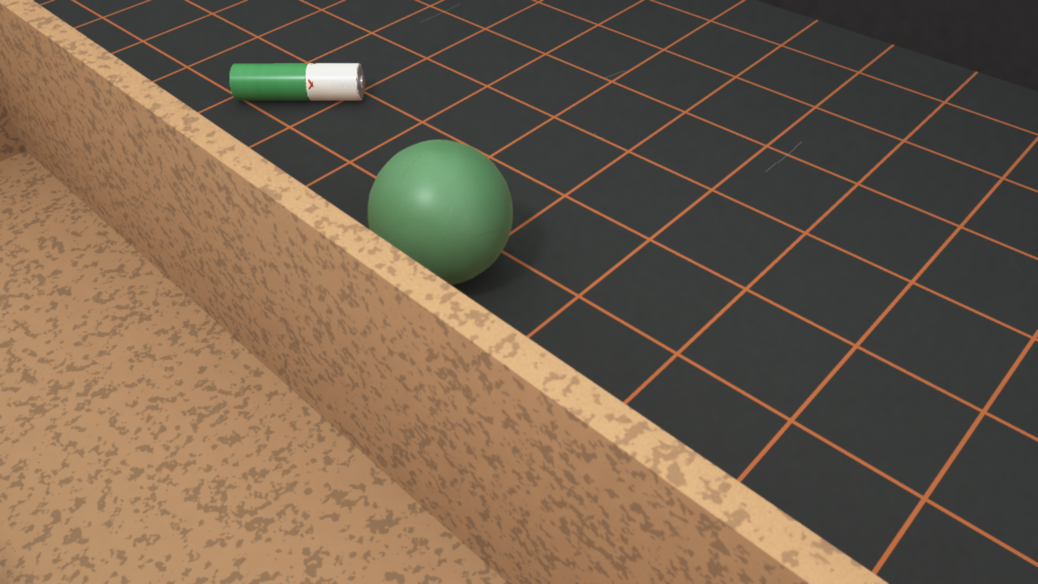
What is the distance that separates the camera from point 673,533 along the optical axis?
13.4cm

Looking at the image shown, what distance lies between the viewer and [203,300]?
255 millimetres

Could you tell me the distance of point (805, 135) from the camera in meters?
0.329

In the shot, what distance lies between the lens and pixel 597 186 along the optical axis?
0.307m

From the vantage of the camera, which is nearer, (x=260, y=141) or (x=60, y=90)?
(x=60, y=90)

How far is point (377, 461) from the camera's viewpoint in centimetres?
21.6

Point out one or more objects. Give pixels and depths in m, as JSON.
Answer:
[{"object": "ball", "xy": [443, 208], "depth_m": 0.241}]

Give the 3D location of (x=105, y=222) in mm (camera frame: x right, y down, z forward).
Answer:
(-136, -23, 292)

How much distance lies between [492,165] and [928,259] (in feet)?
0.457

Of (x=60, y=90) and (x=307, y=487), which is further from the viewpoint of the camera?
(x=60, y=90)

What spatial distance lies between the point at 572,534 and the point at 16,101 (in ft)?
0.815

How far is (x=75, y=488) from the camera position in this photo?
21.5cm

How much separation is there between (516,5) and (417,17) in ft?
0.154

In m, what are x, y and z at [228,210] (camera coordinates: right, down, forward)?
(-0.066, -0.019, 0.202)

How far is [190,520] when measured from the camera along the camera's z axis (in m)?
0.208

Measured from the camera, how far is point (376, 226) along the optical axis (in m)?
0.251

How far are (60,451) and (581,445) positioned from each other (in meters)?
0.151

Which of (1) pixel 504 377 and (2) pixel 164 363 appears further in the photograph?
(2) pixel 164 363
